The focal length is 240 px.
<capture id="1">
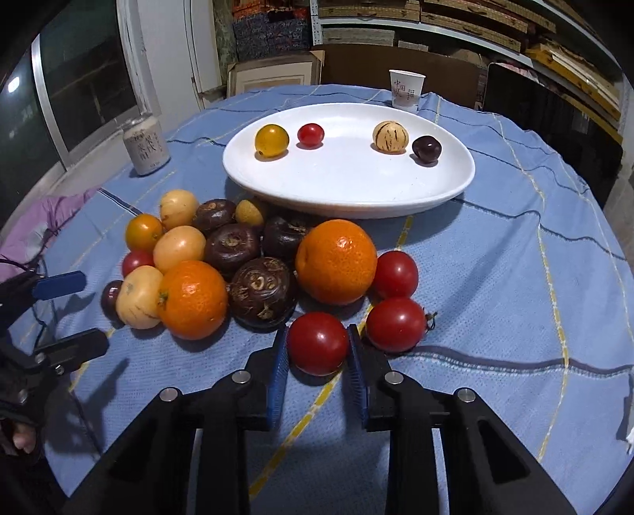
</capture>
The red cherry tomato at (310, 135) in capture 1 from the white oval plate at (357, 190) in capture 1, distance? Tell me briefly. Roughly 10.0 cm.
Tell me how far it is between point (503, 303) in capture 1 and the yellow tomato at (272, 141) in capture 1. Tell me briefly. ~25.5 cm
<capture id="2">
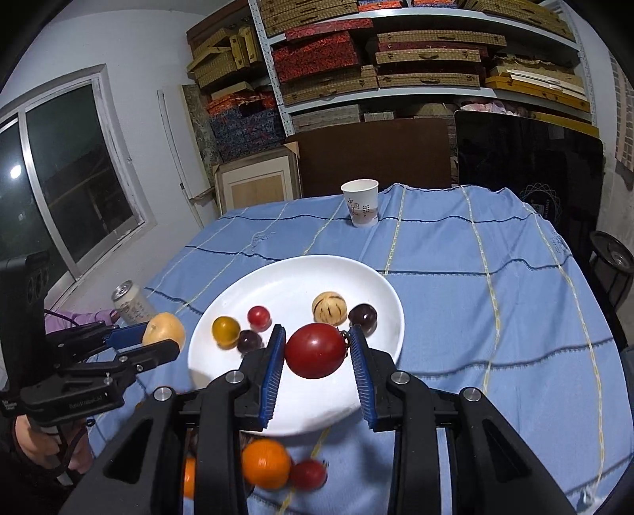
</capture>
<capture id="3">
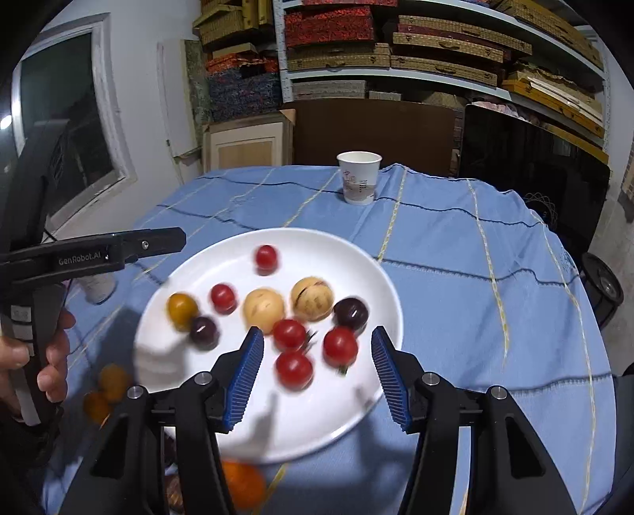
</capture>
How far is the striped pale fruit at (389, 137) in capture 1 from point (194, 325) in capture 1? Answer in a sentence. My estimate is 25.1 cm.
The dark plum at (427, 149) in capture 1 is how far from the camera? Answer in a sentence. I'd estimate 21.5 cm.
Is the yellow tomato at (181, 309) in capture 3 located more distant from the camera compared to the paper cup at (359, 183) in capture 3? Nope.
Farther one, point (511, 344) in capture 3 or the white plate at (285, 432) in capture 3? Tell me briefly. Probably point (511, 344) in capture 3.
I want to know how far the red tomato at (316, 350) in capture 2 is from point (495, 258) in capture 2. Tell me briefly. Looks like 35.1 cm.
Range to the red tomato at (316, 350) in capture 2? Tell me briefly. 10.8 cm from the camera.
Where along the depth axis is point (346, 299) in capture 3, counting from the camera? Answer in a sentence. It's 21.4 cm away.
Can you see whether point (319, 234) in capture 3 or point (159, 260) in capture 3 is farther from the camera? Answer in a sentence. My answer is point (159, 260) in capture 3.
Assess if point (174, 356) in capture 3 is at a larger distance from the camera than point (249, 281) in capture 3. Nope.
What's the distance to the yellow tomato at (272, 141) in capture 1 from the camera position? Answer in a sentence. The yellow tomato at (272, 141) in capture 1 sits about 22.6 cm away.
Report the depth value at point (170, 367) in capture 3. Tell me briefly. Around 19.1 cm.
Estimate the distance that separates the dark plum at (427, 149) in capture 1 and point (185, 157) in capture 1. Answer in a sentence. I'd say 33.3 cm.
